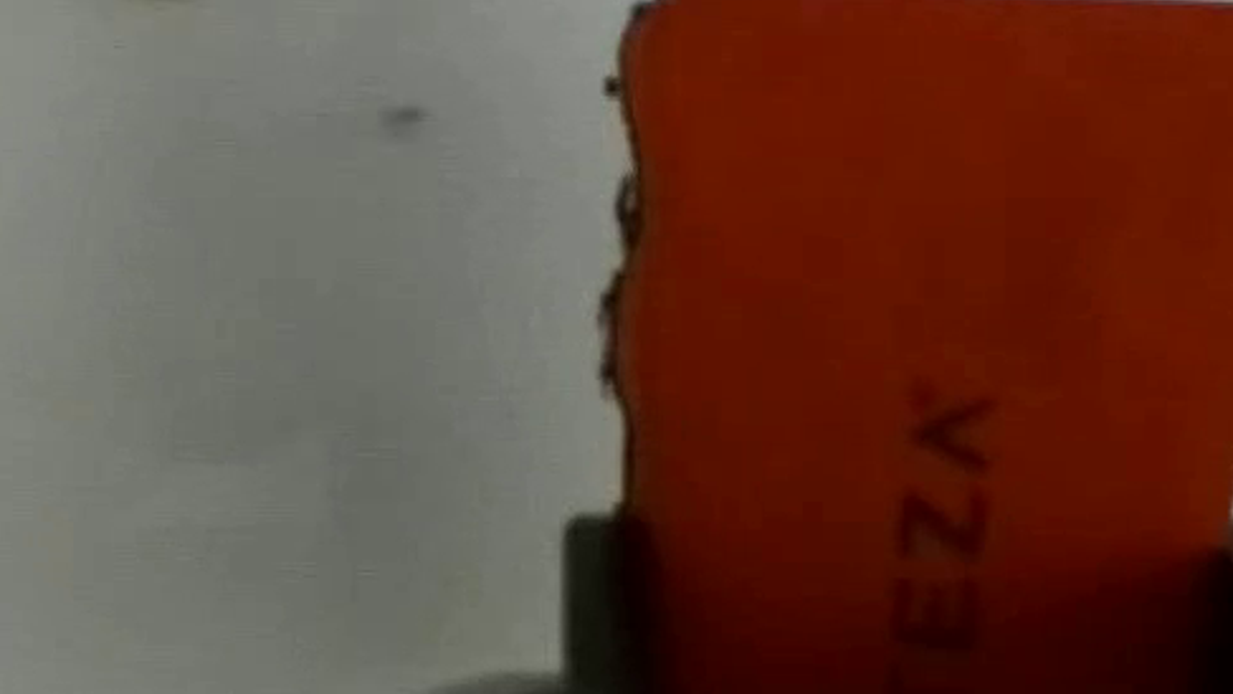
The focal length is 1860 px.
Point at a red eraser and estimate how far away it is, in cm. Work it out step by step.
Location: (953, 246)
Edge pixels: (623, 499), (1230, 526)
Apparent span = √((1230 - 623)² + (526 - 499)²) = 608 px
Real span ≈ 5.0 cm
Distance from the camera = focal length × real span / apparent span = 1860 × 5.0 / 608 = 15.3 cm
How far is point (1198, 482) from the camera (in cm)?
15.3
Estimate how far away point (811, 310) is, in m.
0.149
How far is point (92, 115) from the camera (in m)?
0.213
